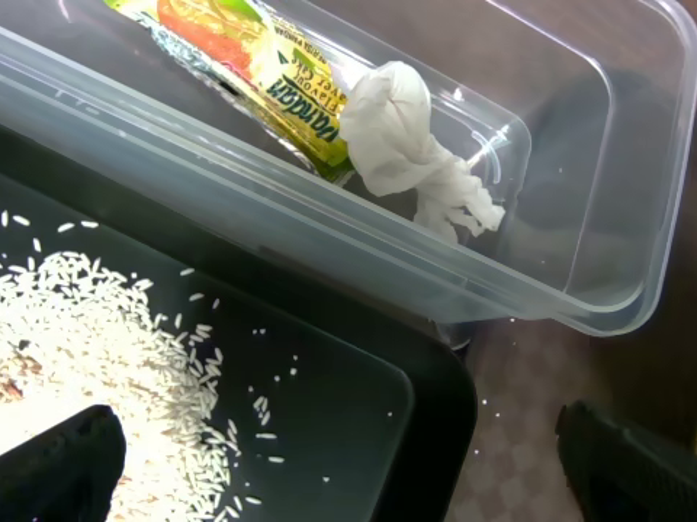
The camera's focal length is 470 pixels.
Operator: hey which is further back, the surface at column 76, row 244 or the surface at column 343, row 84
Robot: surface at column 343, row 84
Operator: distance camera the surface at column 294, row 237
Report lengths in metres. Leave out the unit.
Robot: 0.166
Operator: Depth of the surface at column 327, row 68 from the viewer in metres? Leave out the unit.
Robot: 0.232
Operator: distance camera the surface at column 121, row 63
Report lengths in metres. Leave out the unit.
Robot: 0.221
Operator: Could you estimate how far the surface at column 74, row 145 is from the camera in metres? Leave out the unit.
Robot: 0.159
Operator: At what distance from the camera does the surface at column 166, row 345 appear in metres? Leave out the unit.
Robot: 0.198
